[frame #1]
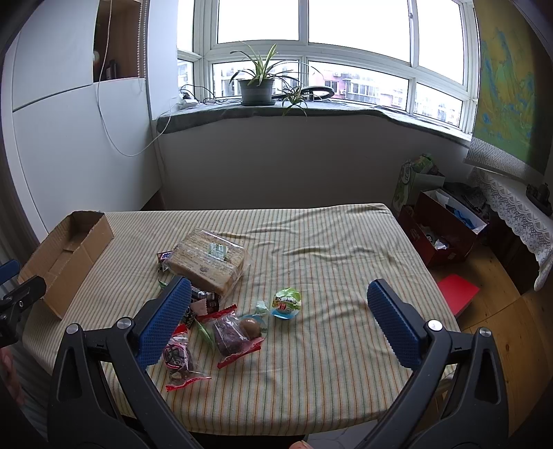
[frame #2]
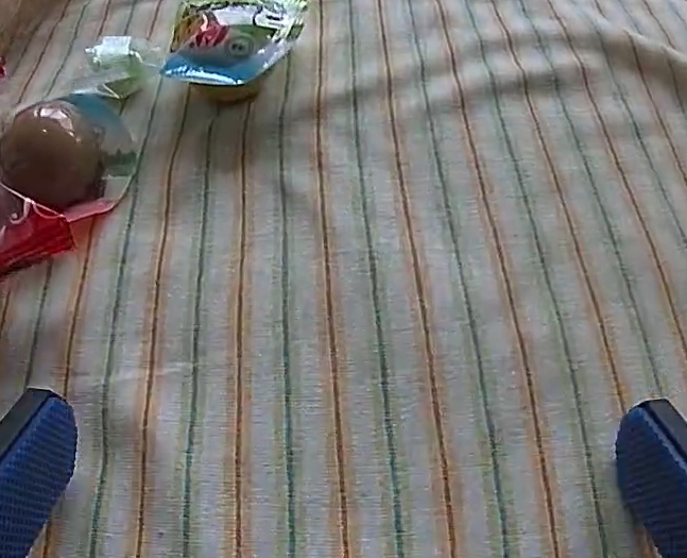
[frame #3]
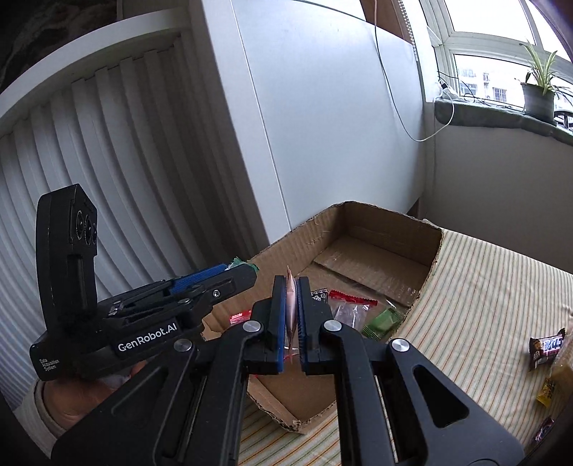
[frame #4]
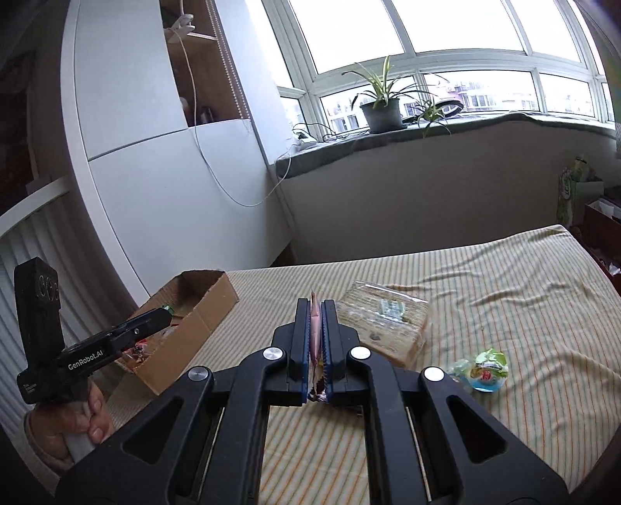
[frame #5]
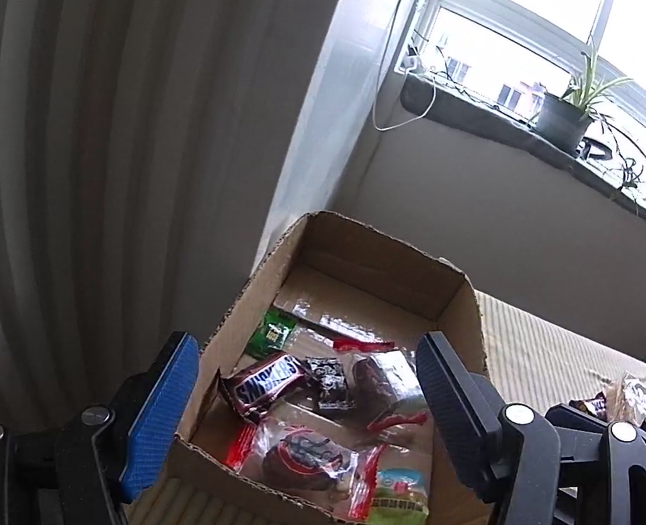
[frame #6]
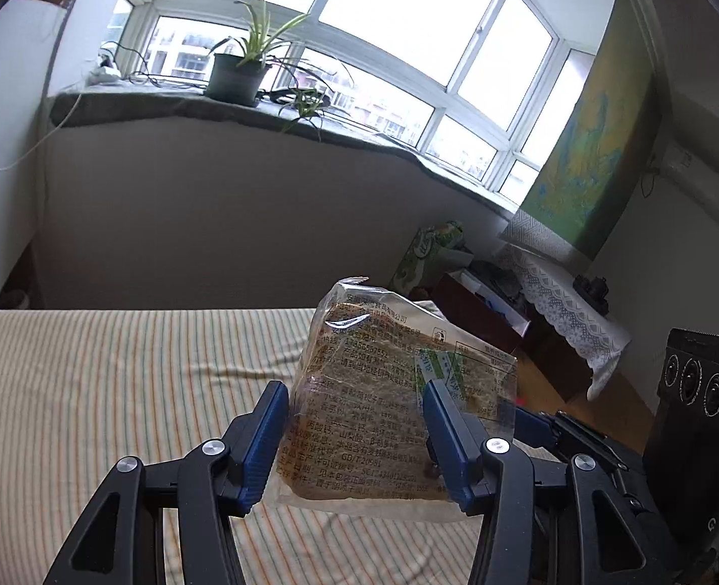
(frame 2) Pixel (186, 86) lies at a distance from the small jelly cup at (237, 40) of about twenty-four millimetres.
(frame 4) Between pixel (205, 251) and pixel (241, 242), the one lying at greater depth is pixel (241, 242).
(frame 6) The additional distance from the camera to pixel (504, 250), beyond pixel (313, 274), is three hundred forty-eight millimetres.
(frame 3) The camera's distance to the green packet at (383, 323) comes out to two hundred millimetres.
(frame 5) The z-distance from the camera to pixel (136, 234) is two hundred forty-nine millimetres.
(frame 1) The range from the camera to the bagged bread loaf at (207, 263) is two hundred ninety-two millimetres.
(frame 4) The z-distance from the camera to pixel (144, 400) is two hundred thirty-eight millimetres.
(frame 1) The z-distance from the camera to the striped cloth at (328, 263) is three hundred forty-five millimetres.
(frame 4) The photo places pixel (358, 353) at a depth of seventy-six millimetres.
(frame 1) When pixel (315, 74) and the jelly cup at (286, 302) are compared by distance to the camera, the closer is the jelly cup at (286, 302).
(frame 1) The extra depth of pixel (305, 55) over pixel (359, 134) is three hundred ninety-four millimetres.
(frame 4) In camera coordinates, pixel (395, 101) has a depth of six hundred seventy-seven millimetres.
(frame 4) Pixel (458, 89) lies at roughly one thousand twenty-nine millimetres from the camera.
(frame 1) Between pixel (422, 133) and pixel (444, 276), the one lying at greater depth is pixel (422, 133).
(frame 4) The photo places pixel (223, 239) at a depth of six hundred forty-four millimetres.
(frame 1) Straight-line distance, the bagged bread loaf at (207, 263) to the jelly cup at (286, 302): one hundred twenty-four millimetres.
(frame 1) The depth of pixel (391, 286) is two hundred eighty-nine millimetres.
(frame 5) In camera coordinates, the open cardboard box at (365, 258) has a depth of three hundred sixty-four millimetres.
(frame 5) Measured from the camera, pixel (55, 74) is one hundred fifty-nine millimetres away.
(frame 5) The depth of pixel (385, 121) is seven hundred eighty-one millimetres.
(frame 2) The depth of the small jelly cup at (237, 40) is one hundred fifty-two millimetres.
